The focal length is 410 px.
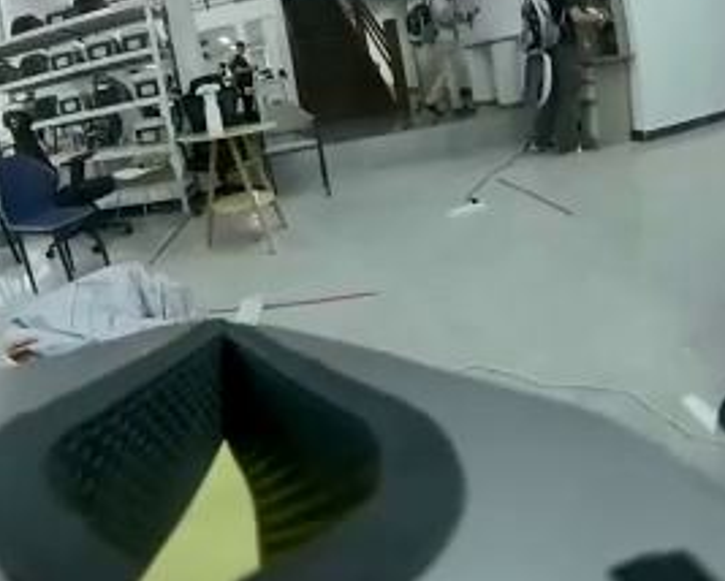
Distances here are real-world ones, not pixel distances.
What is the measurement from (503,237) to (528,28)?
6.529 ft

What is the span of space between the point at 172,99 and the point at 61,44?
1.329m

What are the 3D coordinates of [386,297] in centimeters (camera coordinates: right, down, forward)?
(9.8, 2.8, 175.9)

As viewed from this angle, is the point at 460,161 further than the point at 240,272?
Yes

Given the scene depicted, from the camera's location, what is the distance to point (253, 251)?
7.550 ft

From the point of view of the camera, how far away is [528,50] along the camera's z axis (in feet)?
9.660

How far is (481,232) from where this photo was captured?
7.215 ft

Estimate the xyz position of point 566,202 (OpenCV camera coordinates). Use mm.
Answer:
(1172, -429, 2351)

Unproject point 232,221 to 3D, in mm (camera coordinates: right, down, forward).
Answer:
(-905, -458, 2796)

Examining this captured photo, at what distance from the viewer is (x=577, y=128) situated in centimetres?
315.8

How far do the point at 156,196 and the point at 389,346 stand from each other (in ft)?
7.819

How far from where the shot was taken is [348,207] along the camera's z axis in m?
2.788

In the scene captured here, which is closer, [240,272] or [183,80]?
[240,272]

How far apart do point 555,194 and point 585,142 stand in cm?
120.3

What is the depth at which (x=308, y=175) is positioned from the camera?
3.551 m

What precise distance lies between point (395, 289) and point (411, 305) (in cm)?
14.5

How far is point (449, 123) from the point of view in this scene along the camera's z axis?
3.652 metres

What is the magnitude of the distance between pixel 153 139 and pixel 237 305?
2031 mm

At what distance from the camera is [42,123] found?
2.465 m

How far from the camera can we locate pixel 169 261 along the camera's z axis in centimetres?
224.1

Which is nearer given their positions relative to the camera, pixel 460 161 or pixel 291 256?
pixel 291 256

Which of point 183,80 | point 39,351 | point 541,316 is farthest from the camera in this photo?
point 183,80

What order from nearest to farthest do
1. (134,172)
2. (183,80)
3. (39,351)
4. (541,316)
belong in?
(39,351) → (541,316) → (134,172) → (183,80)
